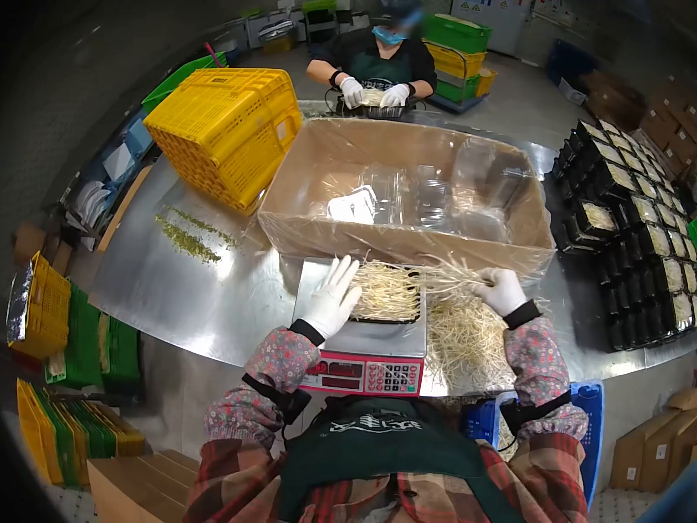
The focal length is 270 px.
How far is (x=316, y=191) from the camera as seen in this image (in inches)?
34.93

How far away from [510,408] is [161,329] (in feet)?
3.161

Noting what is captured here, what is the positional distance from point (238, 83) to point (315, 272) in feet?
2.011

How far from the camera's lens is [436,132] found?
0.764m

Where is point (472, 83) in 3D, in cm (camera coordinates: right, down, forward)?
(123.1, -187.2, 212.6)

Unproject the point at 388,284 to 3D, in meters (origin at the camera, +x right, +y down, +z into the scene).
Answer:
(0.077, 0.046, 0.520)

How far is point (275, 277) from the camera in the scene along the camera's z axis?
752 mm

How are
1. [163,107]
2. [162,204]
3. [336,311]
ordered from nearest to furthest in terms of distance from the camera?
[336,311] < [163,107] < [162,204]

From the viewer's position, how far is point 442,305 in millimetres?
663

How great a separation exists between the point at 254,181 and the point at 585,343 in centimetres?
118.0

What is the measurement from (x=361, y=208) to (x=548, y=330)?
0.608m

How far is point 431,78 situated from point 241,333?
47.32 inches

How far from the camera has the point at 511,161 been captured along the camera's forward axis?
692 millimetres

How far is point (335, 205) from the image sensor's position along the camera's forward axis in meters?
0.820

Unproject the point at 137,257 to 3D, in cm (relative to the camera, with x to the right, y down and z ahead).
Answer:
(-84.7, -1.3, 82.1)

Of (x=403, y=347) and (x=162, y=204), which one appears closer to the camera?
(x=403, y=347)

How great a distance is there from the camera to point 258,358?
0.398m

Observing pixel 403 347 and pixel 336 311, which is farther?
pixel 403 347

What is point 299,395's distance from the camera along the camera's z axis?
1.391ft

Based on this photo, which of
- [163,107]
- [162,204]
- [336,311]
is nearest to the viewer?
[336,311]

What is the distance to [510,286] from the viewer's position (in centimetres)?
37.8

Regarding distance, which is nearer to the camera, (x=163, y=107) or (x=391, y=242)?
(x=391, y=242)

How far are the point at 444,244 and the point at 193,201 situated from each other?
0.941 m
